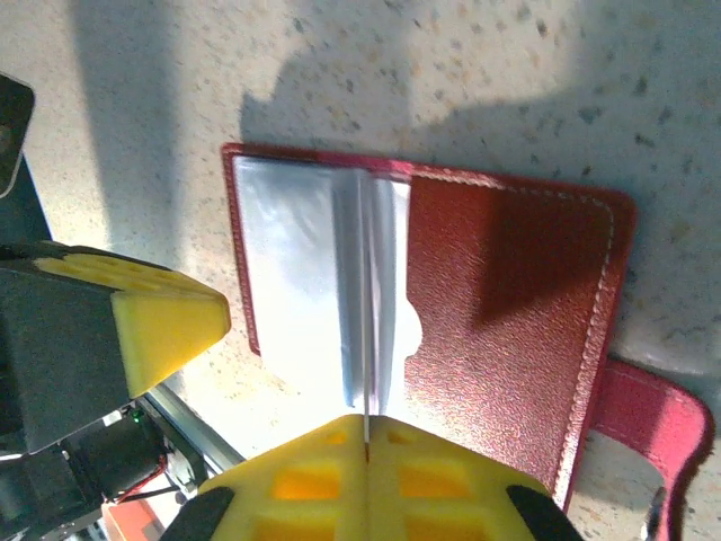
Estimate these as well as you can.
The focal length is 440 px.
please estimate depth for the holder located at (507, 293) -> 11.3 centimetres
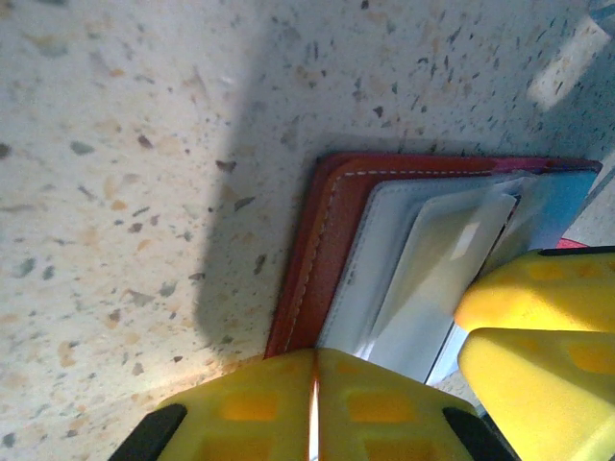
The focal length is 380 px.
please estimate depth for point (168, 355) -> 6.7 centimetres
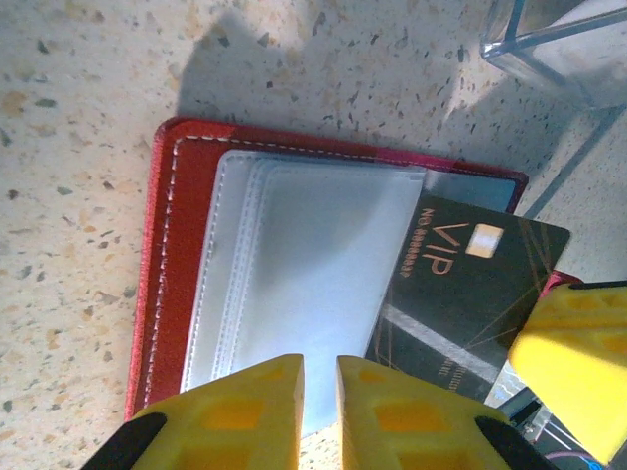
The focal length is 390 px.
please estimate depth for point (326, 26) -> 8.4 centimetres
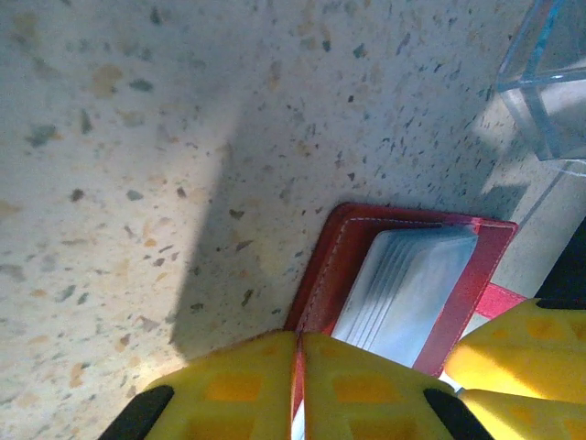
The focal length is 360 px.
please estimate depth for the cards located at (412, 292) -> 11.3 centimetres
